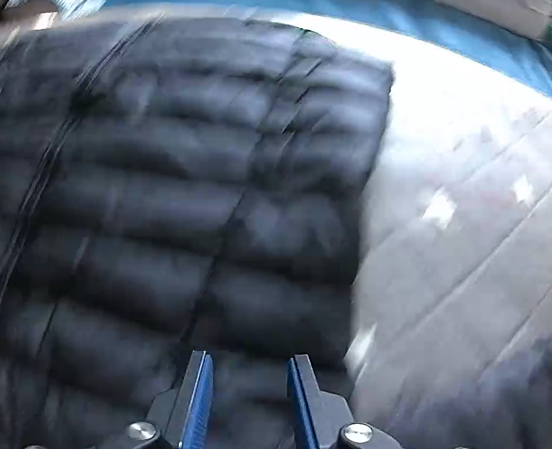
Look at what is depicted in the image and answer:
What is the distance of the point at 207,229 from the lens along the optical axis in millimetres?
220

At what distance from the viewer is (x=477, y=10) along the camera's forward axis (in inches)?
49.47

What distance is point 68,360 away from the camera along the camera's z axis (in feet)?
0.63

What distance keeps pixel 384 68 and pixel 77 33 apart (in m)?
0.32

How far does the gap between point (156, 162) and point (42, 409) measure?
7.07 inches

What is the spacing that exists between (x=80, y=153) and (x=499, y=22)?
1.83 m

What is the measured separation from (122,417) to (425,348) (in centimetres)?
18.3

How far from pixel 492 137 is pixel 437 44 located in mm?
947

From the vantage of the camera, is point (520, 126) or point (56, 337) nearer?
point (56, 337)

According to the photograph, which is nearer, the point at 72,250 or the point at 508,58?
the point at 72,250

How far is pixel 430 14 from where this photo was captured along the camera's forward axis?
1160 mm

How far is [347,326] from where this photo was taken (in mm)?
197

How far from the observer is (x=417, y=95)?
0.32 metres

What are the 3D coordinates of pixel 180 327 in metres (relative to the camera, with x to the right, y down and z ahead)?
(-0.056, 0.061, 0.204)

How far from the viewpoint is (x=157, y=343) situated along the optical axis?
0.658 feet

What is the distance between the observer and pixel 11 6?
0.86 meters

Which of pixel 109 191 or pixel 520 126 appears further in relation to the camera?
pixel 520 126

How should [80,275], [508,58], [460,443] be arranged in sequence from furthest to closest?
[508,58] > [80,275] > [460,443]

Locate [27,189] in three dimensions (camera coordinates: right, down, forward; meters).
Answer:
(-0.182, -0.032, 0.223)

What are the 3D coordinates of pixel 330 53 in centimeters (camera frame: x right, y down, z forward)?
(5.0, -15.5, 30.0)

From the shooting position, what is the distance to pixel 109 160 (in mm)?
224

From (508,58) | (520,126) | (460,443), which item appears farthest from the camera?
(508,58)

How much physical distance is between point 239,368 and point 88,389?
98 millimetres
